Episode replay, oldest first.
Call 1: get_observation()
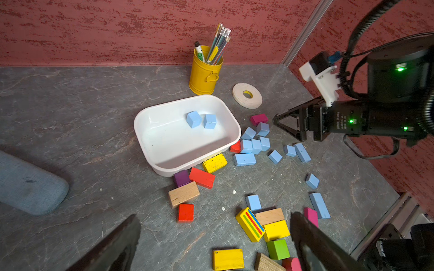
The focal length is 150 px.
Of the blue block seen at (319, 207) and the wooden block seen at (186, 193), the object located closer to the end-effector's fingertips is the wooden block.
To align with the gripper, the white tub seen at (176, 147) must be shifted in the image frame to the right.
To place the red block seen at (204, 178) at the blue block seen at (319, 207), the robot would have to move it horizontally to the right in the image.
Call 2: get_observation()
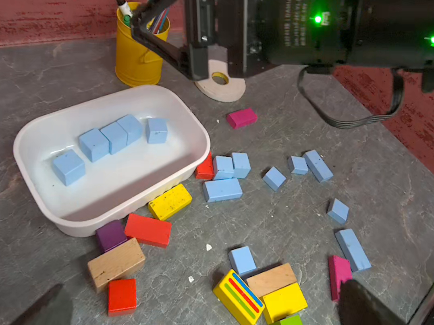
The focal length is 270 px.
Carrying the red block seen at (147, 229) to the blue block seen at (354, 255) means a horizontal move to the right in the frame.
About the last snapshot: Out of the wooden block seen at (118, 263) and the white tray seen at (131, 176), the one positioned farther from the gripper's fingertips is the white tray.
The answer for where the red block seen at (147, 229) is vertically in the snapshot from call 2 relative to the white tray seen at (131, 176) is down.
